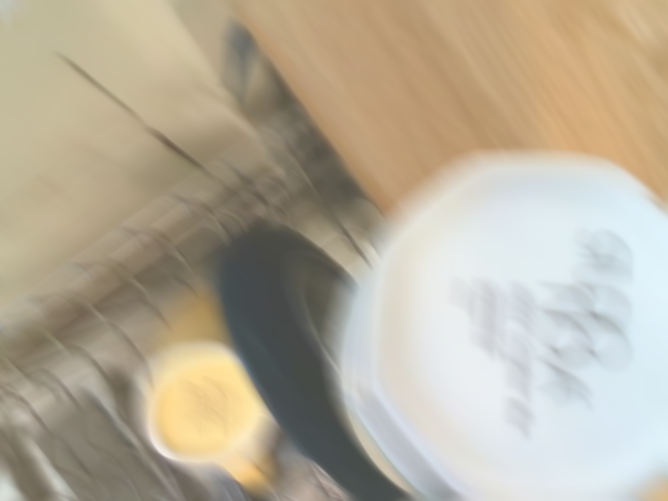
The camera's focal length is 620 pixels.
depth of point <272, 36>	20.9 cm
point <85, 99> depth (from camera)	35.3 cm
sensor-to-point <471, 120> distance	21.1 cm
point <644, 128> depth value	21.3 cm
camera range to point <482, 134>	21.1 cm
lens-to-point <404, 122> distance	21.0 cm
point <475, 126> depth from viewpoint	21.1 cm
